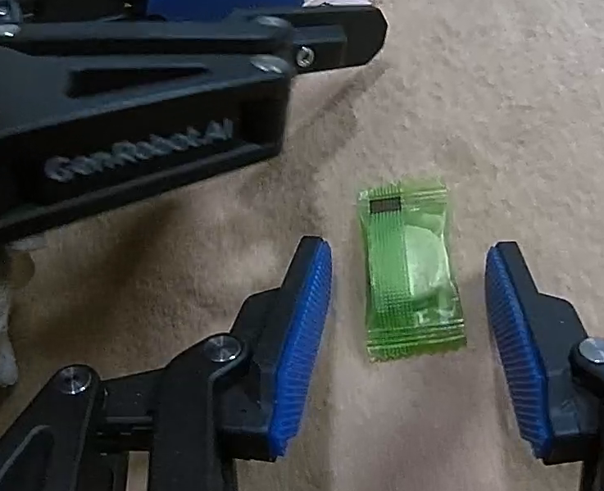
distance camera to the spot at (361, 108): 149 millimeters
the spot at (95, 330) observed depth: 152 millimeters
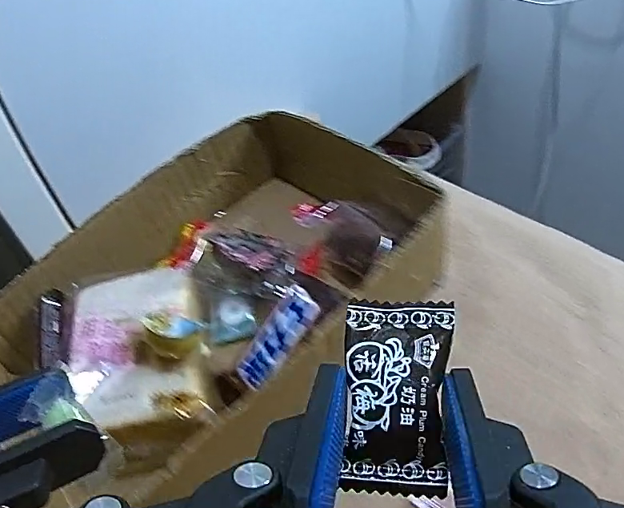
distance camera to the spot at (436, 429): 110 millimeters
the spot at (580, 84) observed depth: 592 millimeters
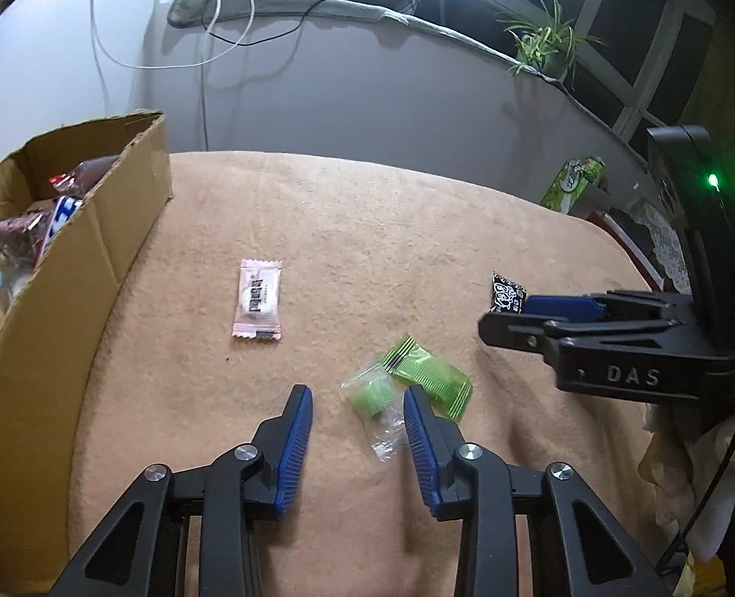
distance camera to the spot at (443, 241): 221 millimeters
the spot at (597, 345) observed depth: 88 millimeters
